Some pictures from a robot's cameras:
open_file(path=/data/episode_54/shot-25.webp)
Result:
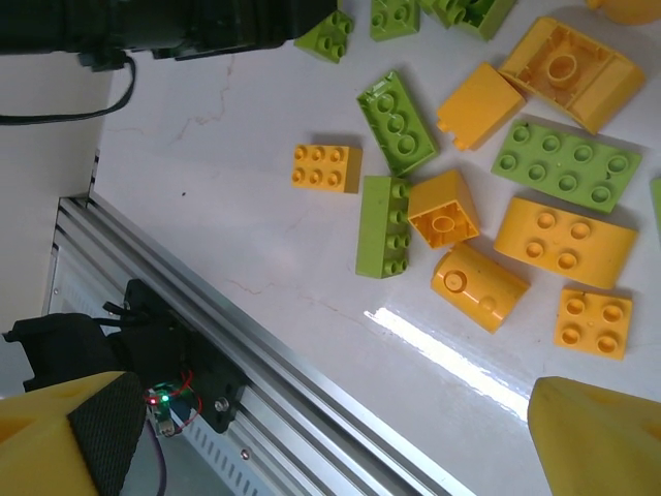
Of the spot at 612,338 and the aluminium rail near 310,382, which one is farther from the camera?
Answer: the aluminium rail near 310,382
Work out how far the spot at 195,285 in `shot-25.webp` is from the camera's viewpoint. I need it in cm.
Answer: 41.3 centimeters
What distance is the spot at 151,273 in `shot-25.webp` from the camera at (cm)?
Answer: 45.7 centimeters
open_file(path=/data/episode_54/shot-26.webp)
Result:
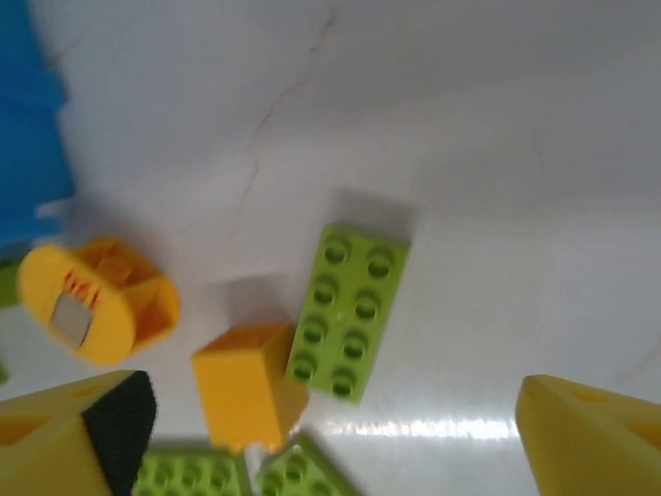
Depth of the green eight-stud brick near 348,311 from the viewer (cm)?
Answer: 15.0 centimeters
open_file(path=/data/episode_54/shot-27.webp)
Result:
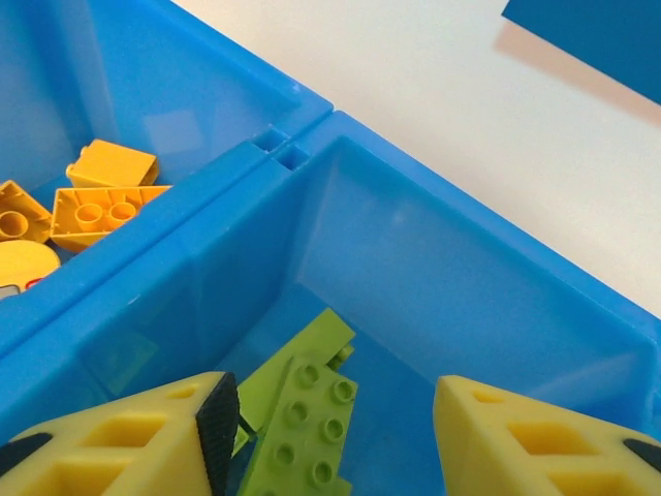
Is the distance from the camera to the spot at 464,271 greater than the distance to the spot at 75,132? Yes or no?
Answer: no
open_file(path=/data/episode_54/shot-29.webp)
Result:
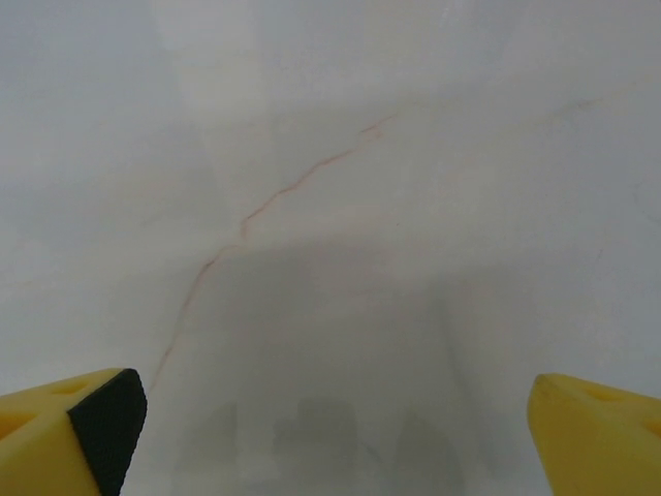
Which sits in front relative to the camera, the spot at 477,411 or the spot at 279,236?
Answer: the spot at 477,411
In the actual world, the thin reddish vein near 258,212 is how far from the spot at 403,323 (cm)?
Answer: 7.8 centimeters
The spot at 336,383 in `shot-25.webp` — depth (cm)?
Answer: 31.7 centimeters
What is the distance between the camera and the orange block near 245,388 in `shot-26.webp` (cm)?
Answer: 15.3 centimeters
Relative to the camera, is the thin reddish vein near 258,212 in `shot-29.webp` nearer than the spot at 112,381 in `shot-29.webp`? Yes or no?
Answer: no
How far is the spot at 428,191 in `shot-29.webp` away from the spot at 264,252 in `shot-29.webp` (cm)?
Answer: 8.0 centimeters
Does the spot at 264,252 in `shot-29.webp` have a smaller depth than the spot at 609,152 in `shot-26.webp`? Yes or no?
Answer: no
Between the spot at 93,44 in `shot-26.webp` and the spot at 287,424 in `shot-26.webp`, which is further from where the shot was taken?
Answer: the spot at 93,44 in `shot-26.webp`
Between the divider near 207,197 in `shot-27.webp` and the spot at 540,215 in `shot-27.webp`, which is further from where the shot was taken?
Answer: the spot at 540,215 in `shot-27.webp`
